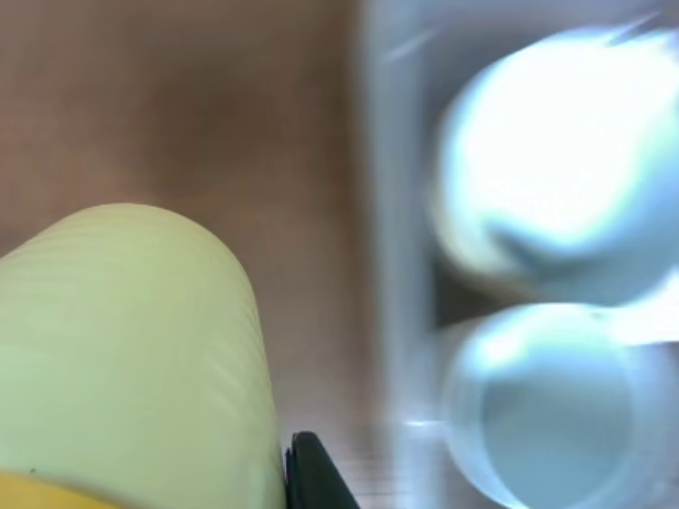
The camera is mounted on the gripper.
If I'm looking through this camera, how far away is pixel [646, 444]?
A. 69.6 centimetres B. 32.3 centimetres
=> B. 32.3 centimetres
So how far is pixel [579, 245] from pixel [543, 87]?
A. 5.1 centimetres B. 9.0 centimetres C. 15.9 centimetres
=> B. 9.0 centimetres
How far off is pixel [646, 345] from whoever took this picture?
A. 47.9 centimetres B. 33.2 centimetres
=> B. 33.2 centimetres
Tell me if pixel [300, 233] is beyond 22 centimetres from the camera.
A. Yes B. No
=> A. Yes
